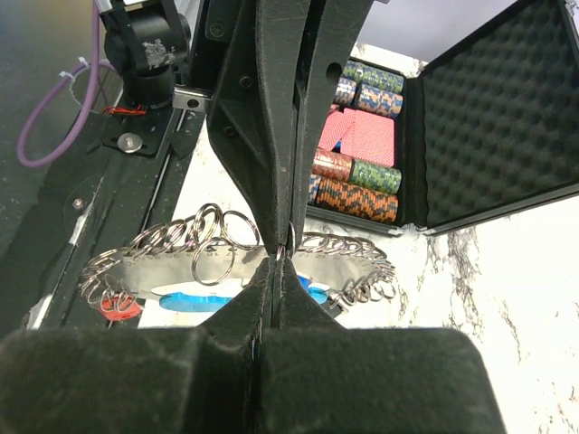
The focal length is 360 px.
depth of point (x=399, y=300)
45.4 cm
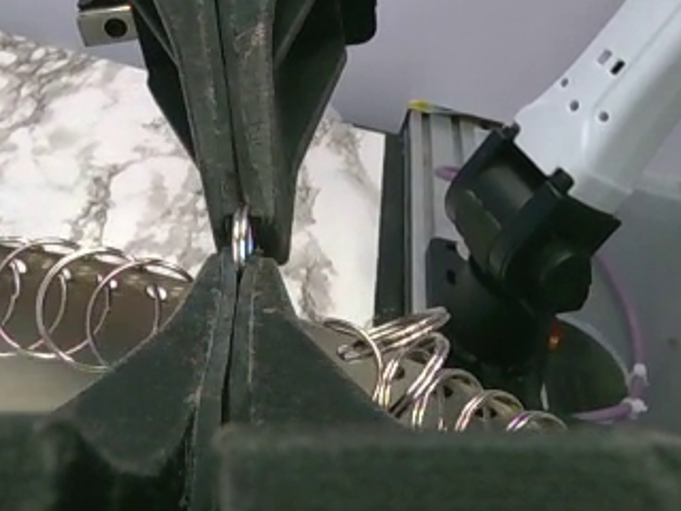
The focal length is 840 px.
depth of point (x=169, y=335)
10.5 cm
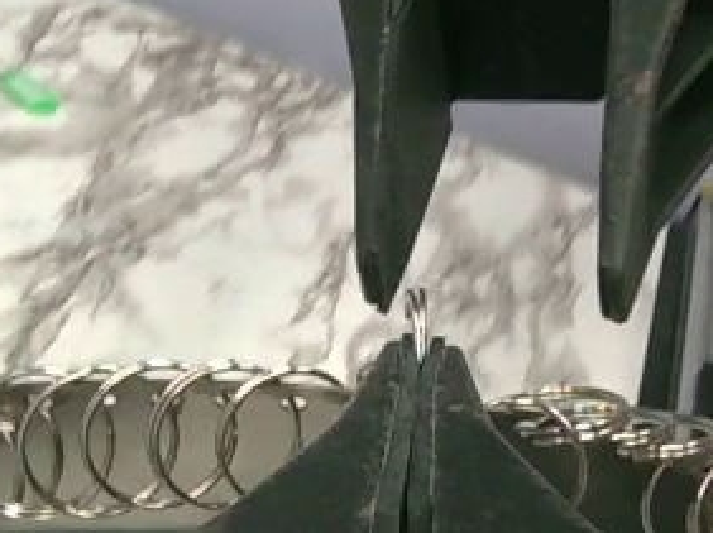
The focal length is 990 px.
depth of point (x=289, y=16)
80.8 cm
